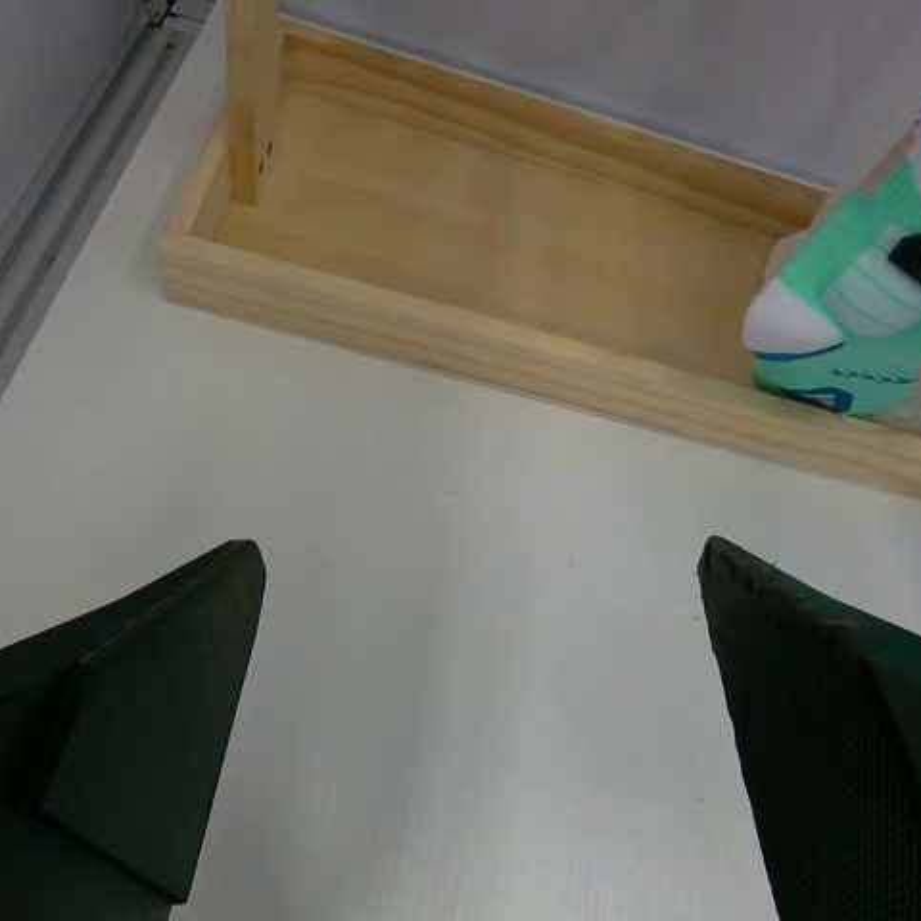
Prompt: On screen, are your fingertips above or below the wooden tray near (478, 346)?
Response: below

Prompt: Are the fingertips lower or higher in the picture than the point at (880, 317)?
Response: lower

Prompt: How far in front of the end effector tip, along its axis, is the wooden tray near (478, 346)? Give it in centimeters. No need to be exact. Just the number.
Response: 28

